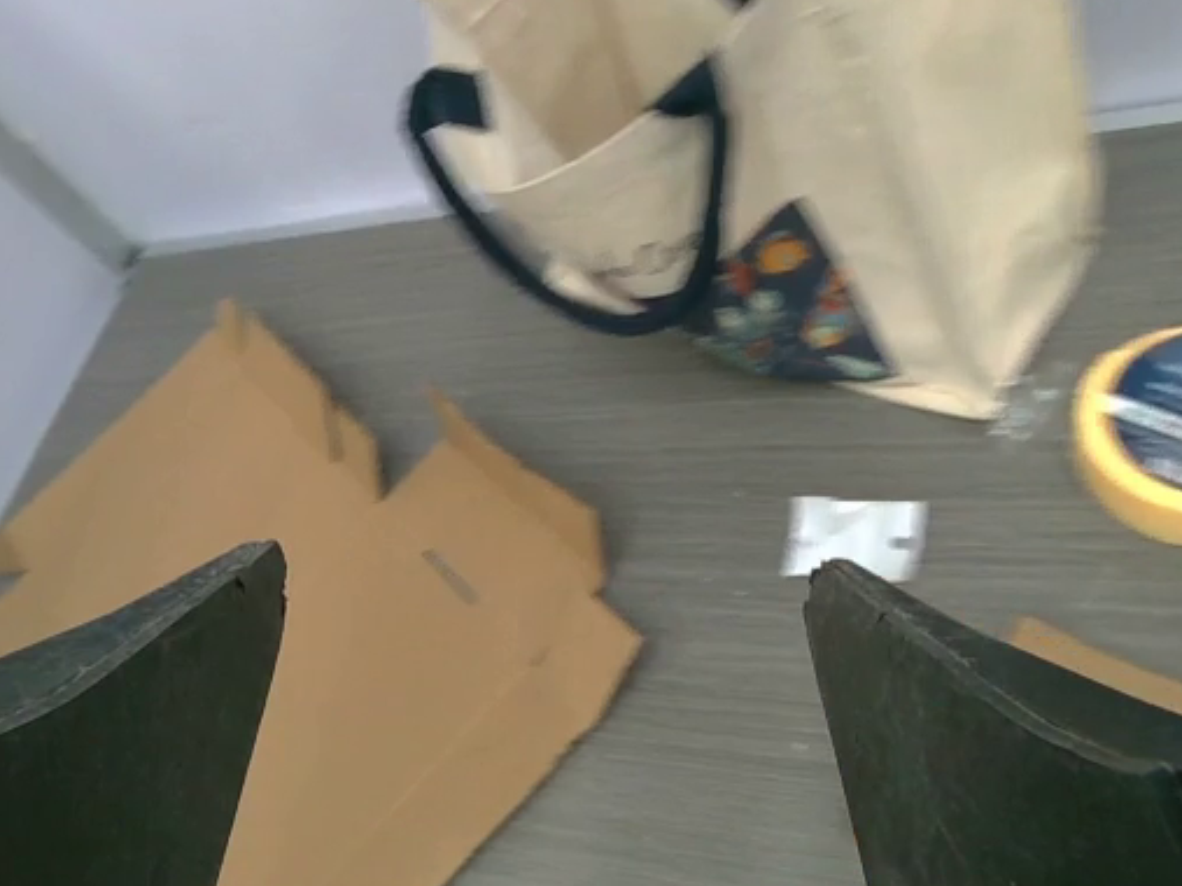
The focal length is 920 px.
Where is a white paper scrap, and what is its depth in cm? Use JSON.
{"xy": [877, 535], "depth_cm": 49.1}
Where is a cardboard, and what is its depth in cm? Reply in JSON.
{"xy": [453, 649], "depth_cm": 56.2}
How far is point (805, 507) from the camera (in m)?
0.52
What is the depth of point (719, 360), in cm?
59.3
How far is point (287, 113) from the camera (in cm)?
77.5
